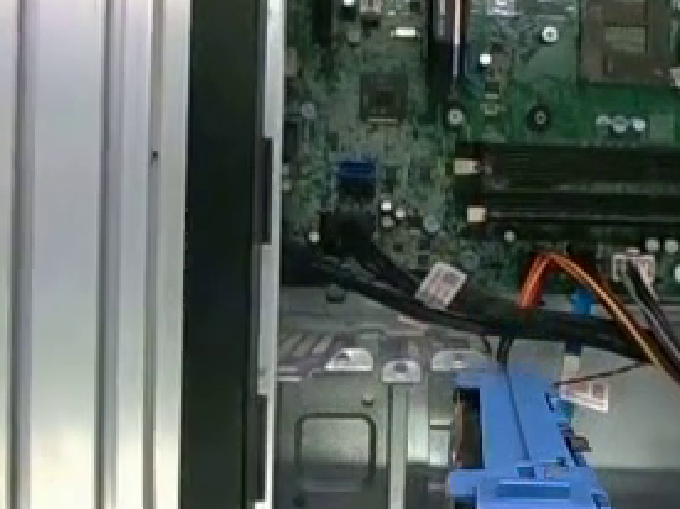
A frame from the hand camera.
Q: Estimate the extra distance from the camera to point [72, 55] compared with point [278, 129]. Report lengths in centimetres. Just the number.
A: 17.6
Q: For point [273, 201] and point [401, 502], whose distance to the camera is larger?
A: point [401, 502]
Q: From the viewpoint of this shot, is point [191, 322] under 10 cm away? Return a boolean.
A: false
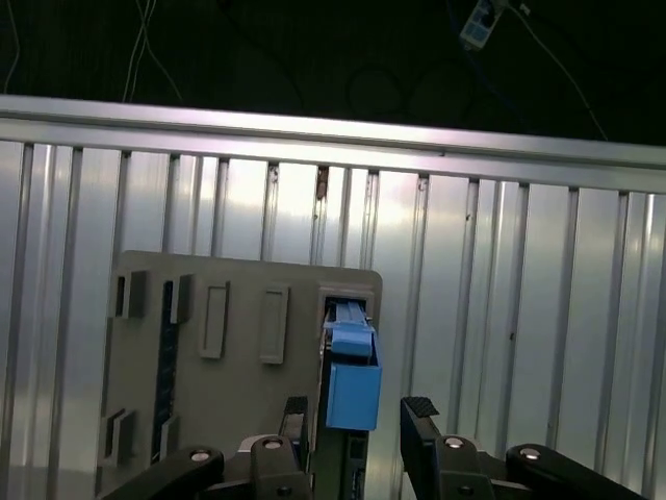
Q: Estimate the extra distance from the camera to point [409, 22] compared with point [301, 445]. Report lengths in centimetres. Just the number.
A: 103.7
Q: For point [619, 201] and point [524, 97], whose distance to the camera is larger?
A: point [524, 97]
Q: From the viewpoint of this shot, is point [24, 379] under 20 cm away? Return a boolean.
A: false
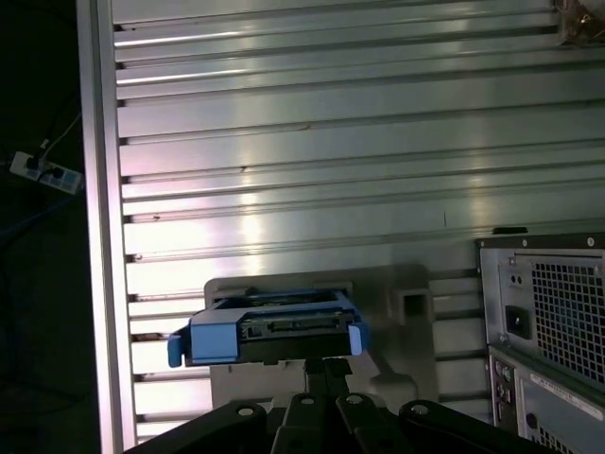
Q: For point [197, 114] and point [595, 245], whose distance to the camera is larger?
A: point [197, 114]
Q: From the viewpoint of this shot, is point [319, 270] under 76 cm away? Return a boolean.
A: true
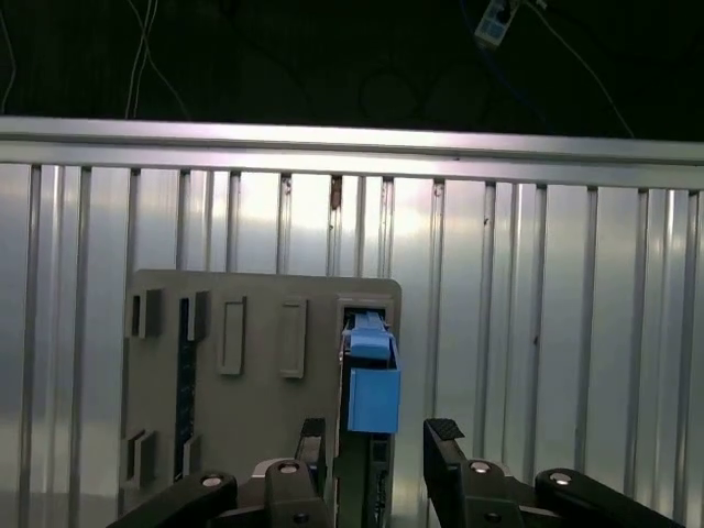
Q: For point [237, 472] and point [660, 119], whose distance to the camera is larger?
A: point [660, 119]
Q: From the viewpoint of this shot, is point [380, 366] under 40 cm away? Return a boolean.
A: true
